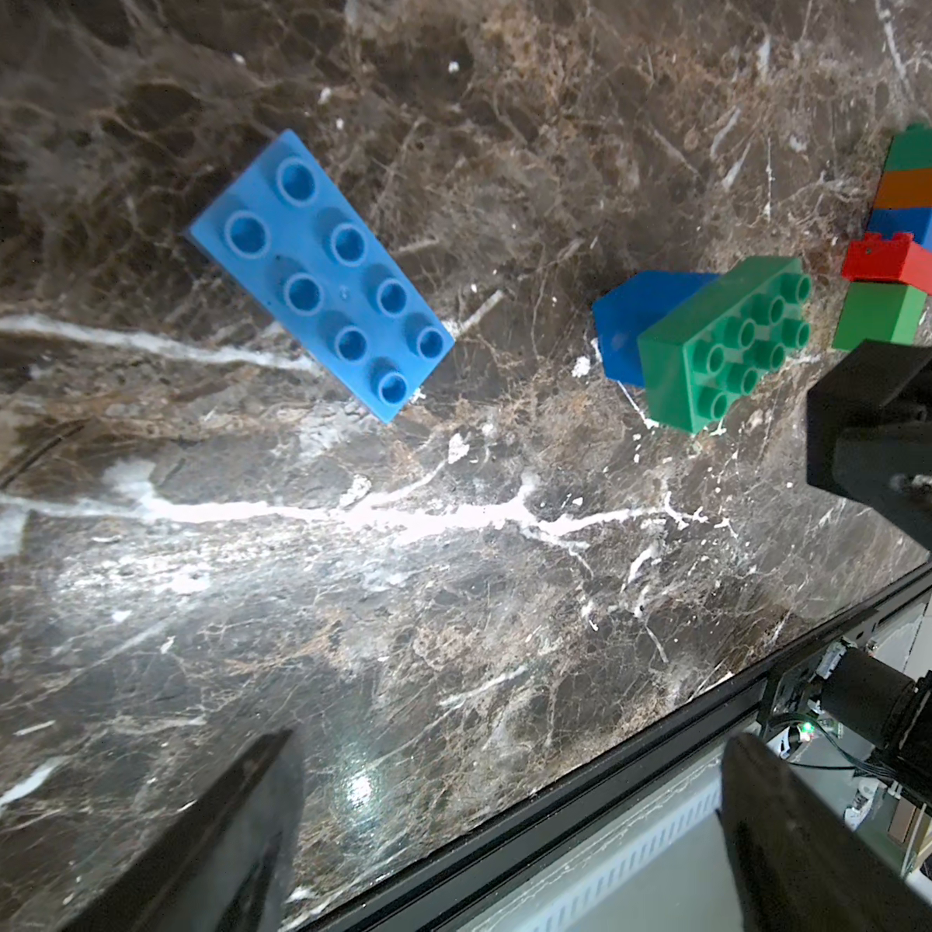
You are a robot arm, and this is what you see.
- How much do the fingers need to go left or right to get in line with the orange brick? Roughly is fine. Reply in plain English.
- The left/right displacement of the orange brick relative to the tool tip is 234 millimeters to the right.
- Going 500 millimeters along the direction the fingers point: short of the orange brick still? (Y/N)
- N.
